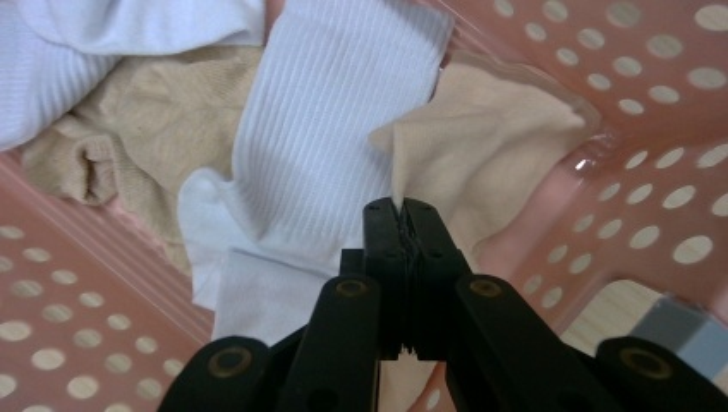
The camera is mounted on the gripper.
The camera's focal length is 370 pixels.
<question>Range to the beige socks at x=146, y=121? Round it.</question>
<answer>0.15 m</answer>
<question>What's the depth to the glossy perforated pink plastic basket at x=653, y=112? Round it.</question>
<answer>0.13 m</answer>
<question>How far away from the viewer does the spot at x=78, y=91 sit? Round it.</question>
<answer>0.16 m</answer>
<question>Camera distance of the spot at x=584, y=284? Round it.</question>
<answer>0.12 m</answer>
<question>How far is the spot at x=218, y=289 from where the picture was taken? Round it.</question>
<answer>0.15 m</answer>
<question>Kindly provide the distance between the spot at x=694, y=138 and the beige socks at x=146, y=121. Round it.</question>
<answer>0.20 m</answer>
<question>What's the z-distance of the spot at x=333, y=179 from the camera? Round it.</question>
<answer>0.15 m</answer>
<question>What distance is there between the glossy perforated pink plastic basket at x=653, y=112 and the spot at x=78, y=91? Round it.</question>
<answer>0.22 m</answer>
